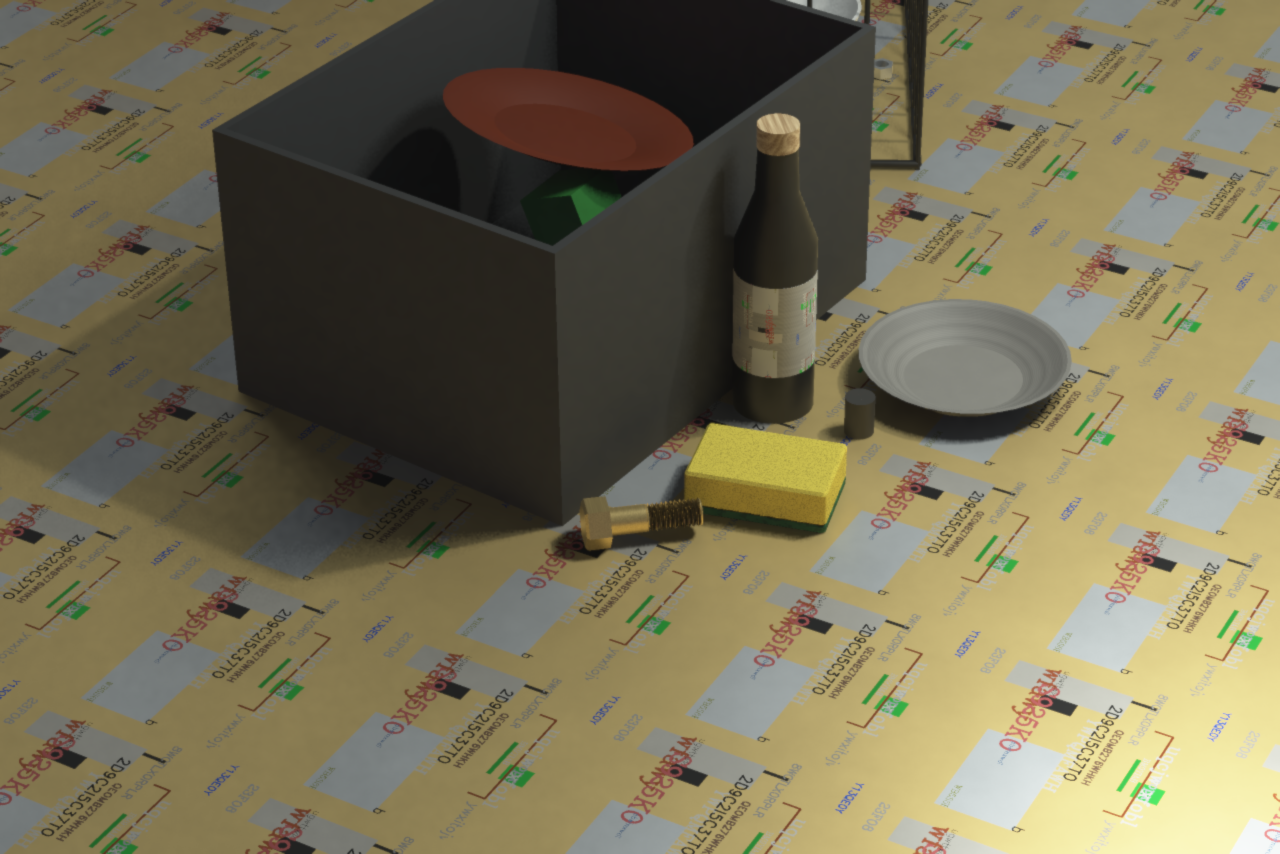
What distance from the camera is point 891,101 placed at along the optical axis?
258.3cm

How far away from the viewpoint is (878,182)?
2465mm

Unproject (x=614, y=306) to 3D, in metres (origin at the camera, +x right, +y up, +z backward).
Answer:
(-0.017, 0.082, -2.029)

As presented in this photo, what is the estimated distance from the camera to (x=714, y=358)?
2.171 m

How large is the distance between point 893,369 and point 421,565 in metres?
0.408

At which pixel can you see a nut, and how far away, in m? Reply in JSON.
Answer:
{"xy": [883, 69], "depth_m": 2.612}

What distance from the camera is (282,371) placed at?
2170 mm

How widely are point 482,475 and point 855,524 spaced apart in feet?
0.866

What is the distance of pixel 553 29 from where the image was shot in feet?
7.846

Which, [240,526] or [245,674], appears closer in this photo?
[245,674]

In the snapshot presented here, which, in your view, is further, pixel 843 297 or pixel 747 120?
pixel 843 297

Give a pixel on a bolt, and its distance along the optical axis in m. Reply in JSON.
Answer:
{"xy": [633, 519], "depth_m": 2.037}

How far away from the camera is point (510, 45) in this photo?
234.8 cm

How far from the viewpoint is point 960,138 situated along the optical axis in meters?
2.526

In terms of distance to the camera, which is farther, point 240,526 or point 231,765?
point 240,526

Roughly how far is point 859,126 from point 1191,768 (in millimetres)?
616

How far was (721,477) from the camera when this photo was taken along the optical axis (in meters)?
2.057

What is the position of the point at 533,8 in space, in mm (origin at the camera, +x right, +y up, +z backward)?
(-84, 332, -2358)

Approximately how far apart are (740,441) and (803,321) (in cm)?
10.4
